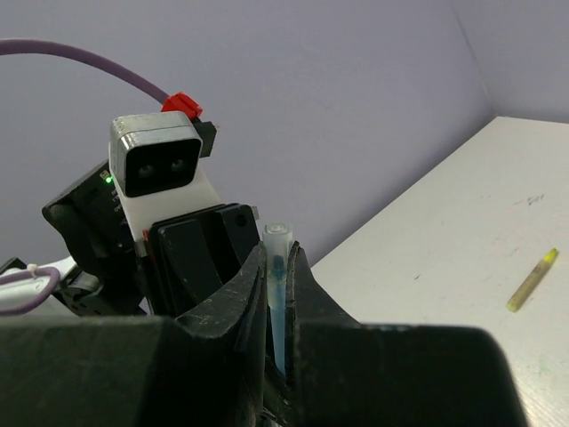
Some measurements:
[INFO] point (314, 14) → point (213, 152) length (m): 0.31
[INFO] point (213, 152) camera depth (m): 0.67
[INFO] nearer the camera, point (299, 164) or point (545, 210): point (545, 210)
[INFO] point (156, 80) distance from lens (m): 0.60
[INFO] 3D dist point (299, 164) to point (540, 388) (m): 0.52
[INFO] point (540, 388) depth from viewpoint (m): 0.36
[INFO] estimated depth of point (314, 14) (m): 0.63
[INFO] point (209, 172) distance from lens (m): 0.68
